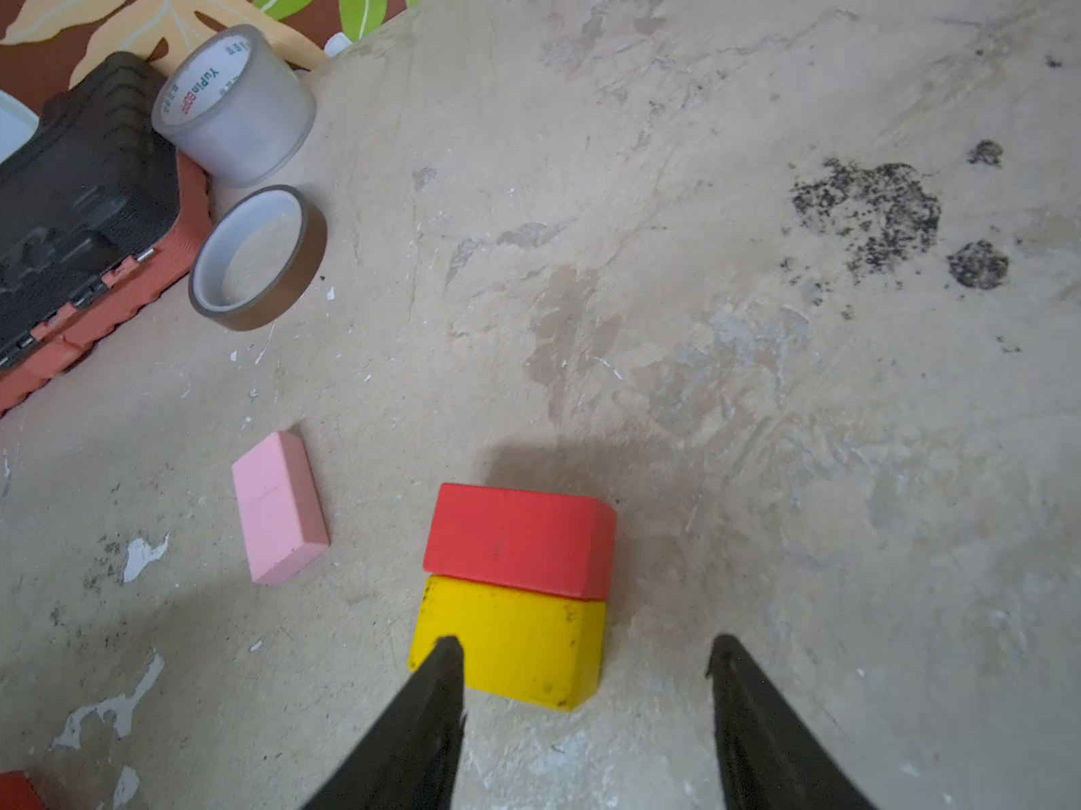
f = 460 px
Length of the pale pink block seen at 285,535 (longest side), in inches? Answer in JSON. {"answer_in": 2.5}
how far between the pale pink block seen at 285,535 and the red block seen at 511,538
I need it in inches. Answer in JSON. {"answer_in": 4.7}
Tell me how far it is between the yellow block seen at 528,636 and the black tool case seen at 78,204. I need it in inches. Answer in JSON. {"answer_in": 14.1}
